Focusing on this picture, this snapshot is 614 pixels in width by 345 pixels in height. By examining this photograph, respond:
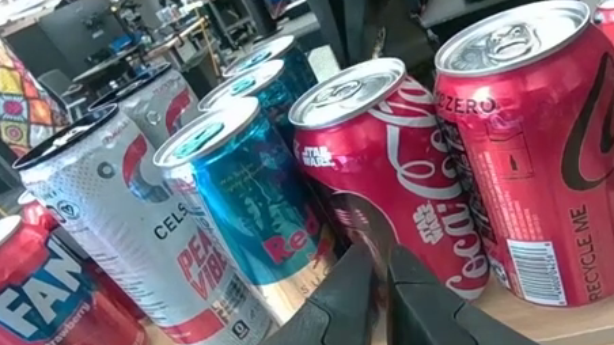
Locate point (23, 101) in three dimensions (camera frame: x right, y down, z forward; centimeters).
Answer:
(-322.9, -81.1, 521.9)

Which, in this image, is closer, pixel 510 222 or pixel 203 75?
pixel 510 222

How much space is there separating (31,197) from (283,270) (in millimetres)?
209

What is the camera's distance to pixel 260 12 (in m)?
1.148

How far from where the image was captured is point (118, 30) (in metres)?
4.028

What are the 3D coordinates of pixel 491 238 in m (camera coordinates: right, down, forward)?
(0.079, 0.028, 0.183)

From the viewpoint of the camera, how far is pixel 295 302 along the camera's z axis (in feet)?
0.647

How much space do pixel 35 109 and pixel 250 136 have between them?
6039 mm

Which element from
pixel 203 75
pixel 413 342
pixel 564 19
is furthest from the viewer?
pixel 203 75

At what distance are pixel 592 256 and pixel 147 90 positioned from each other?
22.6 cm

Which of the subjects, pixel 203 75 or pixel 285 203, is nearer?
pixel 285 203

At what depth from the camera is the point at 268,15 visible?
3.807 feet

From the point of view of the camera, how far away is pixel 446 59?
0.164 metres

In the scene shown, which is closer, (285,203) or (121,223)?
(285,203)

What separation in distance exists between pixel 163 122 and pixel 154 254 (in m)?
0.073

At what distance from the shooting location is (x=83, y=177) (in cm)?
19.7

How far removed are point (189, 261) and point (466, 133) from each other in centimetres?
14.9

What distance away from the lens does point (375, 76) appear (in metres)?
0.170

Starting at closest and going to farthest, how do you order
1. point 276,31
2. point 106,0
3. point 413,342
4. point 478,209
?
point 413,342, point 478,209, point 276,31, point 106,0

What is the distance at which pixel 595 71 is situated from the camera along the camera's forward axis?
13.8 centimetres

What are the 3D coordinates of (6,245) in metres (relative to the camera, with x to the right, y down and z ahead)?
(-0.165, 0.040, 0.248)

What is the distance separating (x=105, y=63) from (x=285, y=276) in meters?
4.358

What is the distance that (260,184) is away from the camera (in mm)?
178
